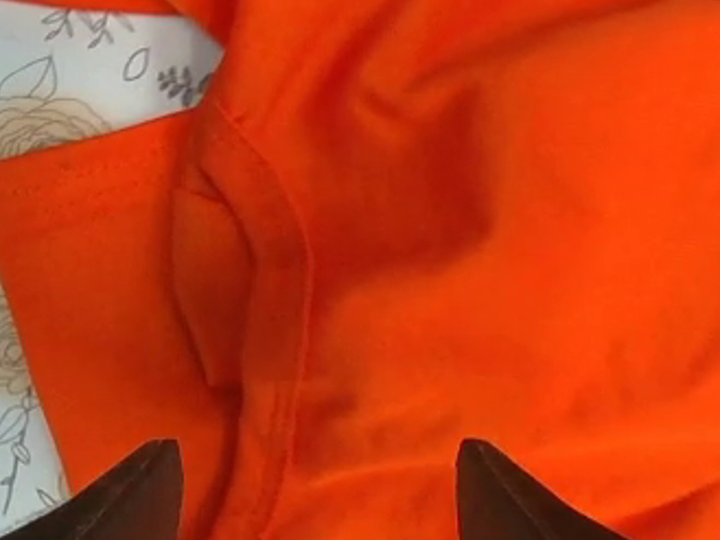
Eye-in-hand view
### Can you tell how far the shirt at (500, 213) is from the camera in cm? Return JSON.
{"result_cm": 20.1}

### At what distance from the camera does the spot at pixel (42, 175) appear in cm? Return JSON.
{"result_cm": 20.9}

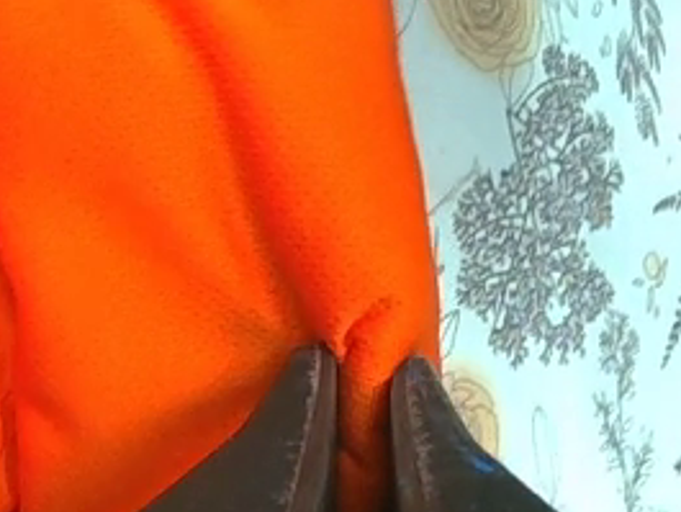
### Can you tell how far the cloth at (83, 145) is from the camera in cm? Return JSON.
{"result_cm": 14.2}

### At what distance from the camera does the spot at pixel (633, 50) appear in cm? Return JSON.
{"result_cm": 28.1}

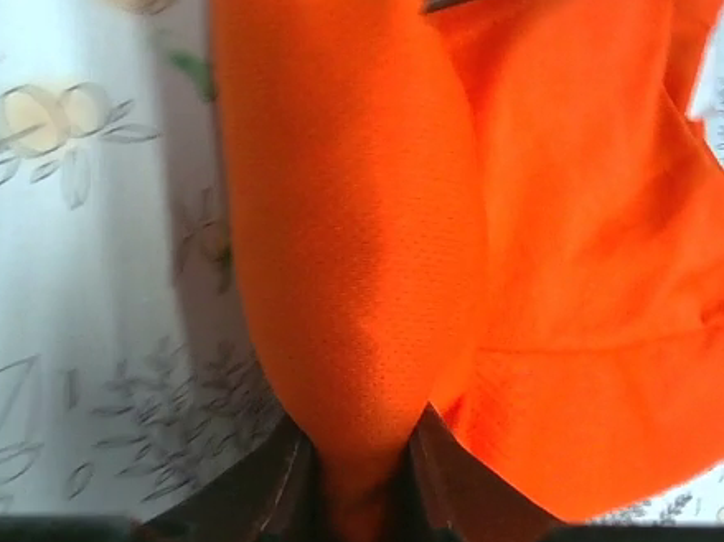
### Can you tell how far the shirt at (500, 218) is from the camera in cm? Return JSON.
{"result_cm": 17.6}

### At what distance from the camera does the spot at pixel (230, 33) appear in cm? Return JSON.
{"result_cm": 11.6}

